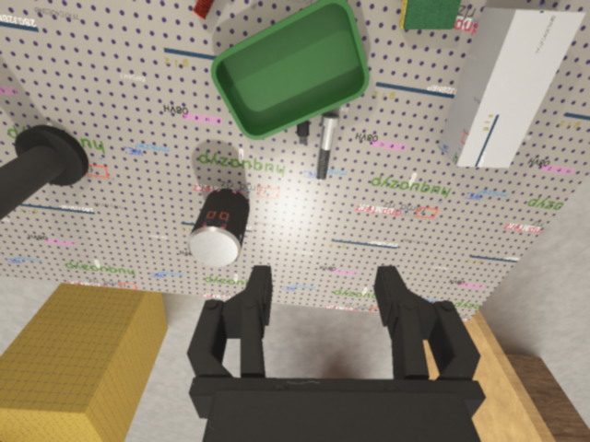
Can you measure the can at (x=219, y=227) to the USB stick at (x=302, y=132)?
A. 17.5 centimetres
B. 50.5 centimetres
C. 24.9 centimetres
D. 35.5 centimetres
A

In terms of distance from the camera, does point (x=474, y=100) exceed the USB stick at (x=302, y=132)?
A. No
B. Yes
A

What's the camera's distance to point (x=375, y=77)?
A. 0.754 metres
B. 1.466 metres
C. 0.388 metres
C

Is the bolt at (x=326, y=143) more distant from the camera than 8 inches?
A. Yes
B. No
A

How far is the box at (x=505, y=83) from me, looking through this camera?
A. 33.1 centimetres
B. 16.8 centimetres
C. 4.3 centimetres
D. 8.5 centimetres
A

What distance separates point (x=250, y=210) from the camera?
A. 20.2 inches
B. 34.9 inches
A

